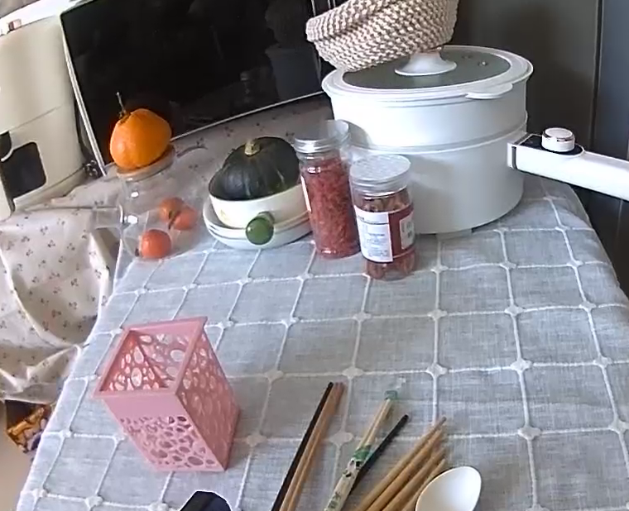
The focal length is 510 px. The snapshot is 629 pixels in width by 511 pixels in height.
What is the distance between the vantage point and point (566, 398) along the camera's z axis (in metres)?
0.35

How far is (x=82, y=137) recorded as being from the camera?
76.3cm

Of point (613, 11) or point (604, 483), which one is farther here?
point (613, 11)

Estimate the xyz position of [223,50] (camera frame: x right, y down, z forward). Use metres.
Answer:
(-0.139, -0.285, 0.667)

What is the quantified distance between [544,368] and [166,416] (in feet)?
0.98

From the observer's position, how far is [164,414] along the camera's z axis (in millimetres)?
339

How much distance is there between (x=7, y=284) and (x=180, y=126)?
0.36 metres

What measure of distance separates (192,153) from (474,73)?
0.41 m

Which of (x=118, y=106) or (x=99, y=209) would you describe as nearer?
(x=118, y=106)

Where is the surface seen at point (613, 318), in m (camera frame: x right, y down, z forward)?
(0.265, 0.051, 0.397)

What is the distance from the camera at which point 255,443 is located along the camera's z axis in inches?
15.31

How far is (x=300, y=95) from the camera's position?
2.412 feet

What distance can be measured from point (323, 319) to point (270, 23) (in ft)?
1.41

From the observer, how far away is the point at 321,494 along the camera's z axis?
0.34 meters

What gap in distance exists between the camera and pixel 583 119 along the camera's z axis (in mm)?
595

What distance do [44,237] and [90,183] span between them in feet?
0.38

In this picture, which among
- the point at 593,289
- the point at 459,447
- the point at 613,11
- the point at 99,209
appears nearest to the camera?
the point at 459,447

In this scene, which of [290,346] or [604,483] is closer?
[604,483]

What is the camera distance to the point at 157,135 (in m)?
0.60

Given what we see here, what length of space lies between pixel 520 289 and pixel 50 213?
0.67 m

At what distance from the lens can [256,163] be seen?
0.60m

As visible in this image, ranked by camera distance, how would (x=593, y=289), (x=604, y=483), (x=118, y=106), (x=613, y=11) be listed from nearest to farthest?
(x=604, y=483), (x=593, y=289), (x=613, y=11), (x=118, y=106)

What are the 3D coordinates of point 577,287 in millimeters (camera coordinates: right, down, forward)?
(251, 25, 445)
